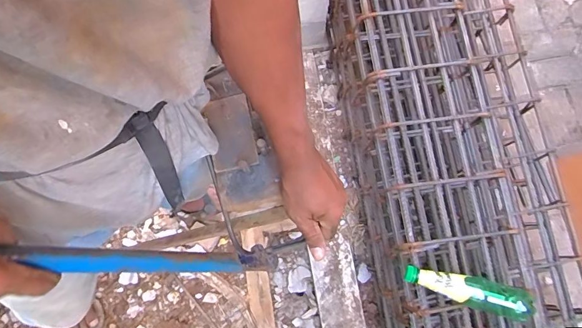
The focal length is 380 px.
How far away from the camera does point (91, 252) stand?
1.114 ft

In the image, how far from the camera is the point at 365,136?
96.5 centimetres

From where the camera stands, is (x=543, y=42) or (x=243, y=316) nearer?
(x=243, y=316)

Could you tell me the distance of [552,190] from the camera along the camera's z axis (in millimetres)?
996

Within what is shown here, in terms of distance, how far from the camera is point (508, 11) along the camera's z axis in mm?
1059

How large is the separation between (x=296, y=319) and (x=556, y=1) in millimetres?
1486

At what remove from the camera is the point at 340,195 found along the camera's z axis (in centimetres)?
44.4

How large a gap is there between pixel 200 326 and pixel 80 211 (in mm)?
877

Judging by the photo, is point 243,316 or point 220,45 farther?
point 243,316

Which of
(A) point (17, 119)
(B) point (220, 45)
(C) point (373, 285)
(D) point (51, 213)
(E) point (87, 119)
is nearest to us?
(A) point (17, 119)

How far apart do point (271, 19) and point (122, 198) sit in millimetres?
248

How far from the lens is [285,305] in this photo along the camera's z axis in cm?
115.5

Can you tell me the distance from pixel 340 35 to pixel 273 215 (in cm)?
67.7

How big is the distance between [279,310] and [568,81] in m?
1.29

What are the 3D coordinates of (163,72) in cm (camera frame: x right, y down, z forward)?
(-9.6, -6.9, 29.3)

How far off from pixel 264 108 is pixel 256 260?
210 mm

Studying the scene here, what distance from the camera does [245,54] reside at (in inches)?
12.59

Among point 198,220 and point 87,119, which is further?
point 198,220

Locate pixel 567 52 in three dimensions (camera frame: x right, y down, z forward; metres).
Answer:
(1.035, -0.417, 1.411)

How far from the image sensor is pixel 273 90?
0.35 meters

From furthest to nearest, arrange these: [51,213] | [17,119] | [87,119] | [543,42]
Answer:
[543,42] → [51,213] → [87,119] → [17,119]

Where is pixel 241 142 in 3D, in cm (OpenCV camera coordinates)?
(-6.3, -2.7, 48.9)

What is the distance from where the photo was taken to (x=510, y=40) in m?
1.10
